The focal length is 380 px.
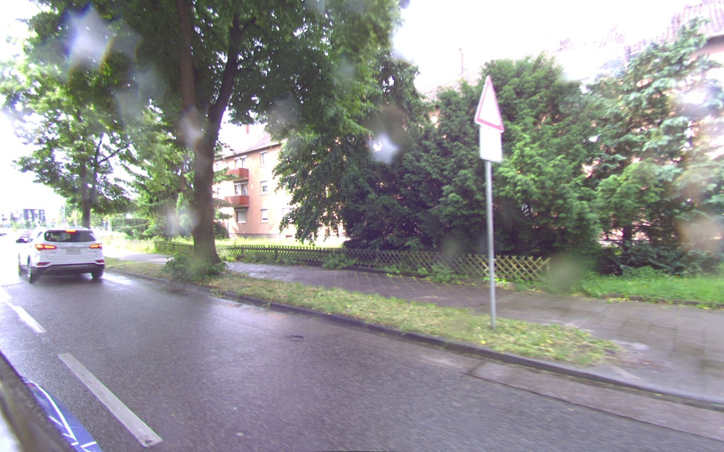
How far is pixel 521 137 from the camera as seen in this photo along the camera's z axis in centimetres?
940

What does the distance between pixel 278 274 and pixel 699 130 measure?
12.0 m

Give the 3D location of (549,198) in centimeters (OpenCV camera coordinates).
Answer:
(429, -57, 836)

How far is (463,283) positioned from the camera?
30.6 feet

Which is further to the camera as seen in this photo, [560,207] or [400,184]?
[400,184]

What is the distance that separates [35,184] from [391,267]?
60.2ft

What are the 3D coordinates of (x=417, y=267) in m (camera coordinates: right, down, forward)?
(1.93, 1.31, 11.80)

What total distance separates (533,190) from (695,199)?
4703 millimetres

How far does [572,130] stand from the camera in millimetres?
9855

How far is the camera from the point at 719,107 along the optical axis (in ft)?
31.2

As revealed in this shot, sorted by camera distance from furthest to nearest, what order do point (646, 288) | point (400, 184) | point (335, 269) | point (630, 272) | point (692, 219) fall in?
1. point (400, 184)
2. point (335, 269)
3. point (630, 272)
4. point (692, 219)
5. point (646, 288)

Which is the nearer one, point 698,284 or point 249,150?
point 698,284

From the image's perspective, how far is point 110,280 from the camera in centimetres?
1167

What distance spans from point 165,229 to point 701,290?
36.7 metres

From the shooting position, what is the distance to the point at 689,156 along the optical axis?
32.2 feet

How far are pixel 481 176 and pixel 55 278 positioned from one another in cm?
1222

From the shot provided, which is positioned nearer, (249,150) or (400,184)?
(400,184)

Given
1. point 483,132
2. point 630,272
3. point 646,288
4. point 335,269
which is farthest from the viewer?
point 335,269

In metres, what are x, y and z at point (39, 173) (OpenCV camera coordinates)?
(-15.20, -2.41, 18.05)

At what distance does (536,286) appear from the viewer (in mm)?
8310

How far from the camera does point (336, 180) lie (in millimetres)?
16775

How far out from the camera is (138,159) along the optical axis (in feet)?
77.6

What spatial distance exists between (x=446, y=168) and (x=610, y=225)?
421 cm
